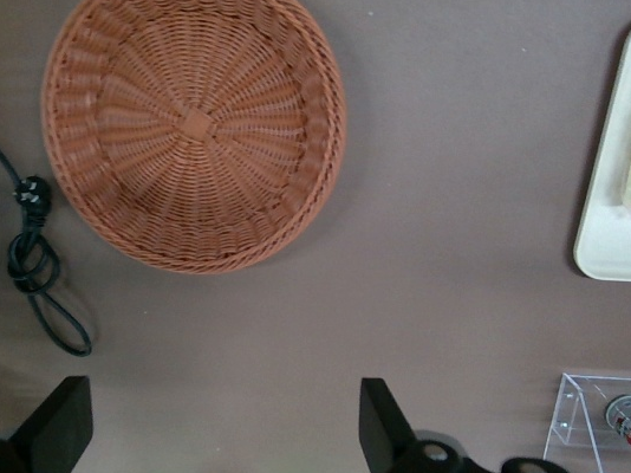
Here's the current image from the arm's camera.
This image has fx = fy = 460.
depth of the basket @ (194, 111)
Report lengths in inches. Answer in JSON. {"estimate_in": 18.6}
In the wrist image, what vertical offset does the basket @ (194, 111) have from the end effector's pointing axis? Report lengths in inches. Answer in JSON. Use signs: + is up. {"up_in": 5.1}
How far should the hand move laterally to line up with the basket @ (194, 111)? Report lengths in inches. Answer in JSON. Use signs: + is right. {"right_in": -2.2}
